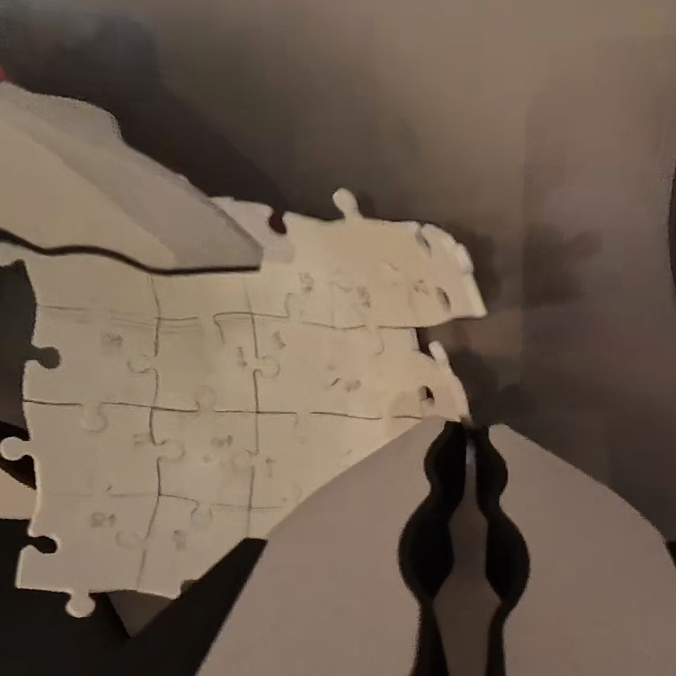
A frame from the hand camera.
Which has the larger distance to the camera, the spot at pixel (414, 7) or the spot at pixel (111, 75)?
Answer:
spot at pixel (111, 75)
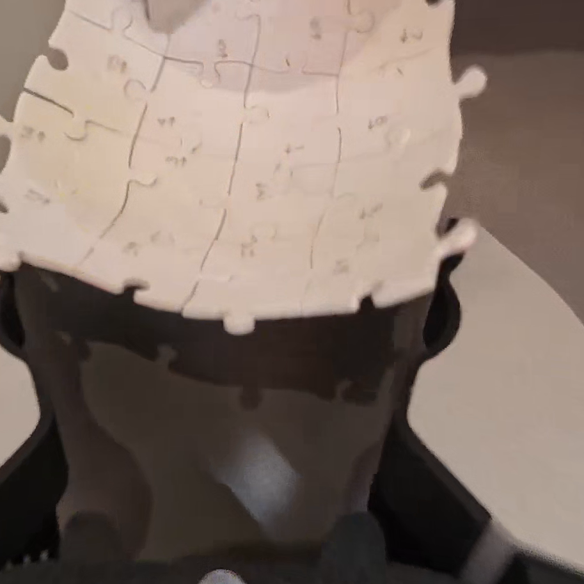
Which has the larger distance to the camera, the spot at pixel (369, 52) or the spot at pixel (487, 453)?
Answer:
spot at pixel (369, 52)
